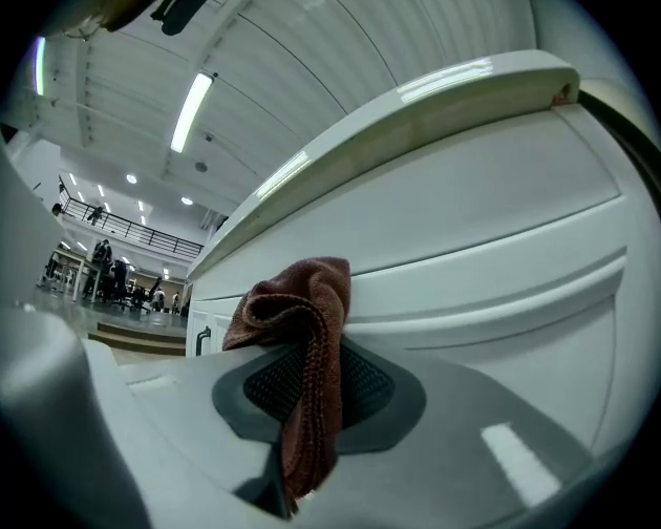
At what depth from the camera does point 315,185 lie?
0.514 ft

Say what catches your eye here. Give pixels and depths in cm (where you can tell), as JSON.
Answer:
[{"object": "top drawer panel", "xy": [486, 257]}, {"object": "cloth", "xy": [306, 352], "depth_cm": 9.2}]

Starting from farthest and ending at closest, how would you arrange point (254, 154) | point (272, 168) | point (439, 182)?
point (272, 168), point (254, 154), point (439, 182)

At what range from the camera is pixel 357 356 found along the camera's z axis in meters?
0.080

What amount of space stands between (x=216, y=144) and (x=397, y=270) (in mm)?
2948

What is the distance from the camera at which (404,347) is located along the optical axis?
0.300 ft

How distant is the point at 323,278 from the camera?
10.7cm

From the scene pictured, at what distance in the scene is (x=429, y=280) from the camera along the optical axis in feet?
0.279

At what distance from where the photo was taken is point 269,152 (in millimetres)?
2067

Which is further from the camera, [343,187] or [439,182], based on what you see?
[343,187]

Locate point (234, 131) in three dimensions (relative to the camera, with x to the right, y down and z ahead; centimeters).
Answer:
(-133.8, -184.2, 157.9)

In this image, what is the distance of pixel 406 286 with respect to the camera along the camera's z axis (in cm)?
9.3

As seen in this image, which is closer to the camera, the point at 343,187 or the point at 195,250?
the point at 343,187

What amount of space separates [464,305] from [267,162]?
2983 millimetres

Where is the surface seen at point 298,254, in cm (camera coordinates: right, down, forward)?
(-3.5, -1.1, 16.9)

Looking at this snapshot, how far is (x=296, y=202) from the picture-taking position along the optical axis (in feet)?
0.587

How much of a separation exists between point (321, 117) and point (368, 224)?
7.809 feet

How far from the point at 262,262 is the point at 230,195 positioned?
3593 millimetres
